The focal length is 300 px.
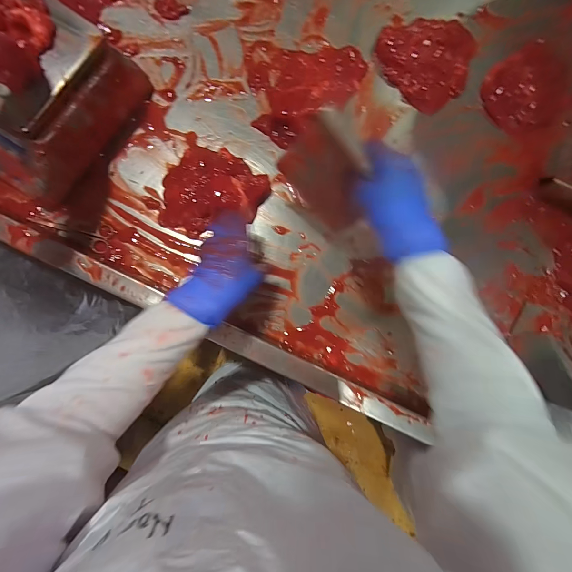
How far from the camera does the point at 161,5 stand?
0.557 meters

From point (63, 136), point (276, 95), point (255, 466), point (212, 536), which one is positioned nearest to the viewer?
point (212, 536)

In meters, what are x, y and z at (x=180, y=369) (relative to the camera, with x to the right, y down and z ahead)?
(-0.444, 0.350, 1.238)

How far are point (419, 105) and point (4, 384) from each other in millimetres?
983

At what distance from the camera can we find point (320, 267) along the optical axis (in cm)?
53.9

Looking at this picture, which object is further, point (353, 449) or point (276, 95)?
point (353, 449)

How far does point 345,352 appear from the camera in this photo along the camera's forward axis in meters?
0.532

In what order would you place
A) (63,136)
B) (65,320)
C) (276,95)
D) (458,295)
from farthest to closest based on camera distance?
(65,320) > (276,95) > (63,136) > (458,295)

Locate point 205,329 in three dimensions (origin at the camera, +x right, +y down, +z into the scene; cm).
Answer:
(-9.5, 5.1, 35.2)

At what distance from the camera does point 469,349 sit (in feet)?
0.907

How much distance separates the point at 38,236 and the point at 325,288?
47.5 cm

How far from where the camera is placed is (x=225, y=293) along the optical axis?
0.365 m

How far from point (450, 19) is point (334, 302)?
0.605m

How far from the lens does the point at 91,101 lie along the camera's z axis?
455 mm

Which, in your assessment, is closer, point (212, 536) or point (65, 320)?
point (212, 536)

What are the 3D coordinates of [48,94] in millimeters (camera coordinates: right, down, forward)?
(-329, -265, 410)

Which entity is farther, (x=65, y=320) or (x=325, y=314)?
(x=65, y=320)

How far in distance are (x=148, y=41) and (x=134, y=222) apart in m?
0.347

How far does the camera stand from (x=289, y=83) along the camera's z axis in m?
0.562

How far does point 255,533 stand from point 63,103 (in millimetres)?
561

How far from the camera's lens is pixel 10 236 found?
0.476 m

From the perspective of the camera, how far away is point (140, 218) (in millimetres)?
518

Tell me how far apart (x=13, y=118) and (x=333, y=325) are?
564mm
